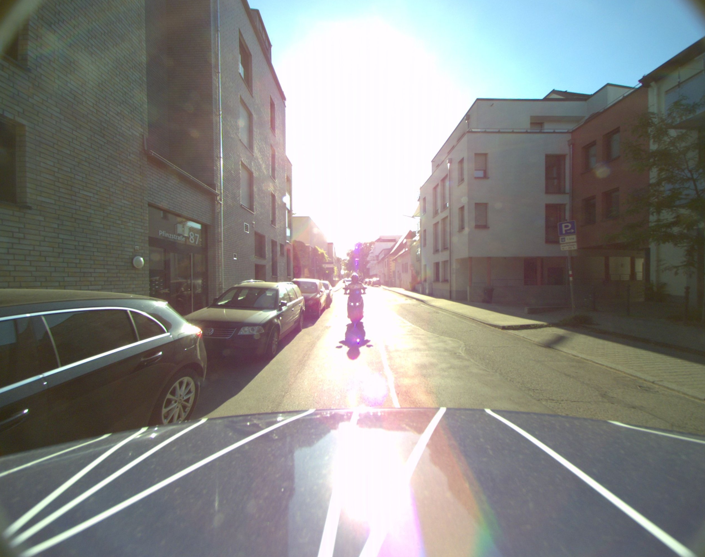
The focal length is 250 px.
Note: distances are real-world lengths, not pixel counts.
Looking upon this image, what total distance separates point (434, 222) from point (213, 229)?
1642 cm

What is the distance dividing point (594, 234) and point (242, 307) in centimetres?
1752

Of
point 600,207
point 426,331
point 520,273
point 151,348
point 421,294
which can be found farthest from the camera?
point 421,294

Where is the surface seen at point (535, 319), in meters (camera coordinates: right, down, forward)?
(6.74, 1.53, 9.18)

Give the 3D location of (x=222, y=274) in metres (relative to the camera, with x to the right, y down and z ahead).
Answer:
(-4.88, -0.16, 9.64)

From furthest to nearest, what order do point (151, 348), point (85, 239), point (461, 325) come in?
point (461, 325)
point (85, 239)
point (151, 348)

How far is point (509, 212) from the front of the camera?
48.2 feet

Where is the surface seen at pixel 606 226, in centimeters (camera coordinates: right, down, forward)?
(1304, -265, 1279)

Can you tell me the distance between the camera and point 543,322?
8.66 meters

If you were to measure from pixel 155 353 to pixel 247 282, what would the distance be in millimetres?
9852

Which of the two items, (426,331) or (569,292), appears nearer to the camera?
(426,331)

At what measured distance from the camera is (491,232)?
1467 centimetres

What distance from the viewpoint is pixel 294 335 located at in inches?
297

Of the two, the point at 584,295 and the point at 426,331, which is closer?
the point at 426,331

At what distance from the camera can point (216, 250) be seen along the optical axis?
30.3 ft

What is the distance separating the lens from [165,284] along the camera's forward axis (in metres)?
7.09

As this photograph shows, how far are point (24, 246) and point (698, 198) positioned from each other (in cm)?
1495

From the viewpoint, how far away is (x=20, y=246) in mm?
3949

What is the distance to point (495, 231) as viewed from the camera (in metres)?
14.7

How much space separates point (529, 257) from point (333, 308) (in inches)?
467

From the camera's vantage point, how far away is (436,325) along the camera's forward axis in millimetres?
8916

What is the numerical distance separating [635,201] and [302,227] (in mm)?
27422

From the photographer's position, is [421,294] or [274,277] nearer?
[274,277]
